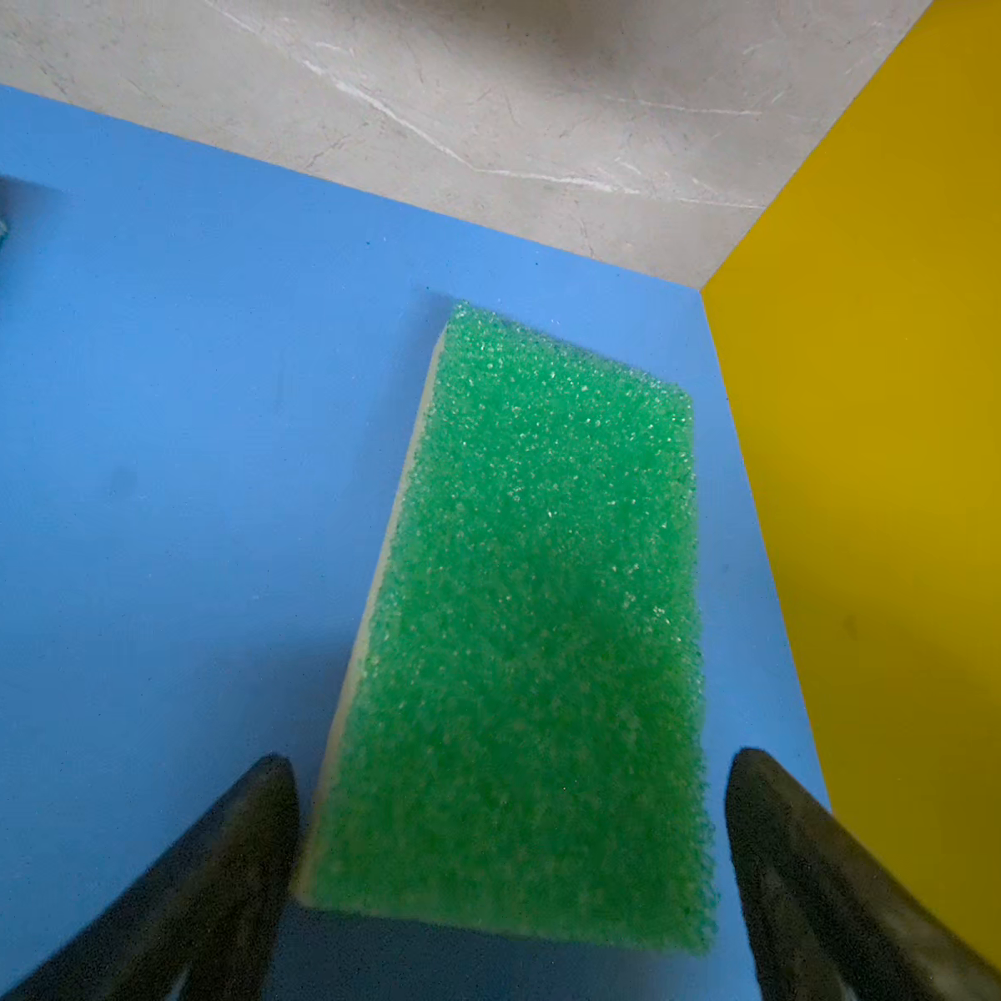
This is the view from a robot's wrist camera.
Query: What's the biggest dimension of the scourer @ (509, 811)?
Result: Around 13 centimeters, longest side.
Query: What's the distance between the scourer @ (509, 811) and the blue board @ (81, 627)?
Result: 8 centimeters or so.
